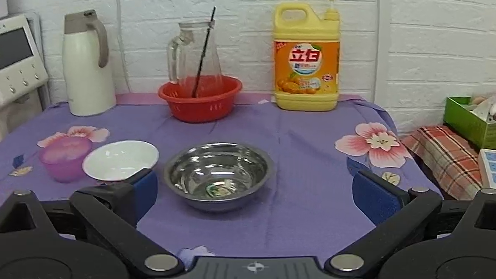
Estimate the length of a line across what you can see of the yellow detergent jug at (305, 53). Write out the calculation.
Physical span ≈ 22.8 cm
Edges: (302, 110), (309, 5)
Span in the image = sqrt((309 - 302)^2 + (110 - 5)^2) = 105 px
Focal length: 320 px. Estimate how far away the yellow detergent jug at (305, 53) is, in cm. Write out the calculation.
Distance from the camera = focal length * physical span / span in the image = 320 * 22.8 / 105 = 69.5 cm
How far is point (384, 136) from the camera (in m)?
0.553
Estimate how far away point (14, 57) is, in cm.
68.2
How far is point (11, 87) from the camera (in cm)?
65.2
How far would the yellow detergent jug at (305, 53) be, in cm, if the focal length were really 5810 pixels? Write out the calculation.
Distance from the camera = focal length * physical span / span in the image = 5810 * 22.8 / 105 = 1261.6 cm
